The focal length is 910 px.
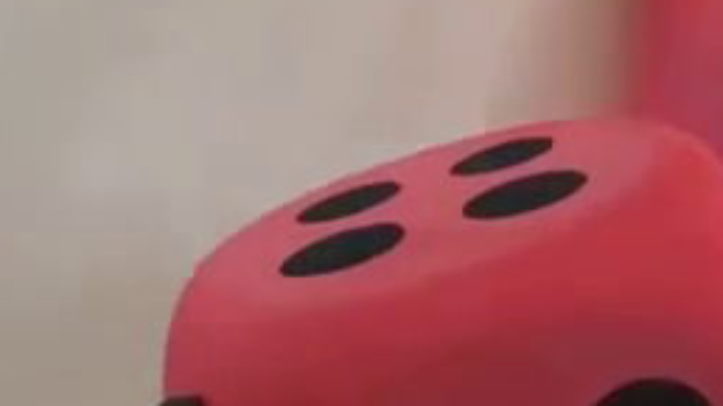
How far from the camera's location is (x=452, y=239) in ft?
0.36

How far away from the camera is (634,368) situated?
0.10m

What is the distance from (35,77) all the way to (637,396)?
0.634 ft

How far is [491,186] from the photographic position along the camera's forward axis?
0.12 m

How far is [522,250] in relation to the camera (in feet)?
0.33

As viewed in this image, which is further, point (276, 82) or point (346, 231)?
point (276, 82)

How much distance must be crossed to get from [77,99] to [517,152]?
15.2 cm

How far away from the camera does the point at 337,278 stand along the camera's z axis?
0.11m

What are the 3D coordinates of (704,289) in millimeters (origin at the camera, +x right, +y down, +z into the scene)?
(38, 10, 98)

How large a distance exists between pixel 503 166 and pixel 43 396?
15.6cm

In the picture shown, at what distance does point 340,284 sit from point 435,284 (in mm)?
12

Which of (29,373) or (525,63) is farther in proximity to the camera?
(525,63)

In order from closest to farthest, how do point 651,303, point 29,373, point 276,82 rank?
1. point 651,303
2. point 29,373
3. point 276,82

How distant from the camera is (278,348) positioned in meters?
0.10

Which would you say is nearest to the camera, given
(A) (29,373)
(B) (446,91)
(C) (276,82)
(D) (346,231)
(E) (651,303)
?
(E) (651,303)

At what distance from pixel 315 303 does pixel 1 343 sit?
155 mm

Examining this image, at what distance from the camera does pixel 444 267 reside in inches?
4.03

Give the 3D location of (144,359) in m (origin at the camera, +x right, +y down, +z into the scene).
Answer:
(-0.058, 0.042, 0.247)

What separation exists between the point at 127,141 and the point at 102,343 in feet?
0.18

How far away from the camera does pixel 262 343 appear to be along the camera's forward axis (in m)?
0.10

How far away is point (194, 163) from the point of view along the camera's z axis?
260 mm

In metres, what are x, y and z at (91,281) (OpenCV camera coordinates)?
(-0.070, 0.021, 0.244)
